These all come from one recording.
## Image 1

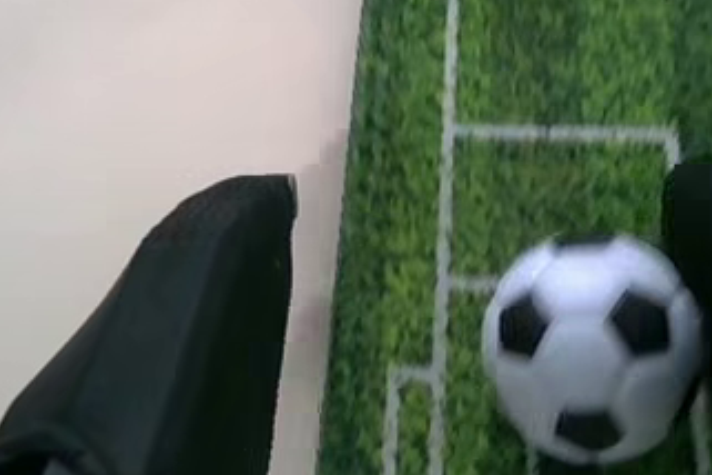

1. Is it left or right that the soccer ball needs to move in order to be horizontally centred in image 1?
left
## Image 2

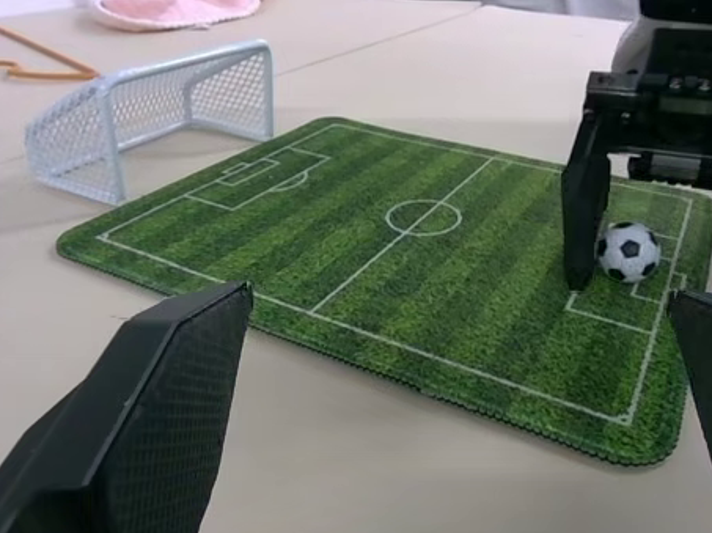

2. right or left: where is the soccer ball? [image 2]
right
